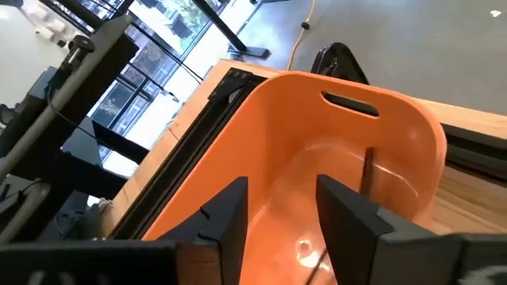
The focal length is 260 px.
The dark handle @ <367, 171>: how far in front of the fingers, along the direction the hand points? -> 7.7 centimetres
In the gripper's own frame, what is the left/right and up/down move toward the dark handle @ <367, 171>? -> 7.2 centimetres to the right and 3.2 centimetres down
